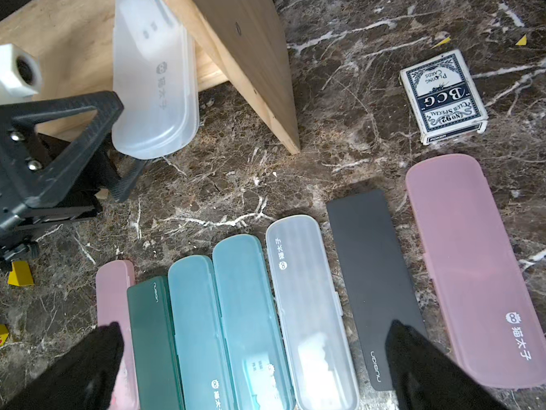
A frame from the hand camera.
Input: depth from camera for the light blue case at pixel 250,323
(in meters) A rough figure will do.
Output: Approximately 0.37 meters.
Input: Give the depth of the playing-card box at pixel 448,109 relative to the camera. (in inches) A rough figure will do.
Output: Approximately 13 inches.
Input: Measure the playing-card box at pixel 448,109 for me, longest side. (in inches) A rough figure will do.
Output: Approximately 4 inches.
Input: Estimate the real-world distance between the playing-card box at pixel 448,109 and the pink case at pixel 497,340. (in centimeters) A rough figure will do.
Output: Approximately 23 centimeters.
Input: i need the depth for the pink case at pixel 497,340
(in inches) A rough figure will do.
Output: Approximately 11 inches.
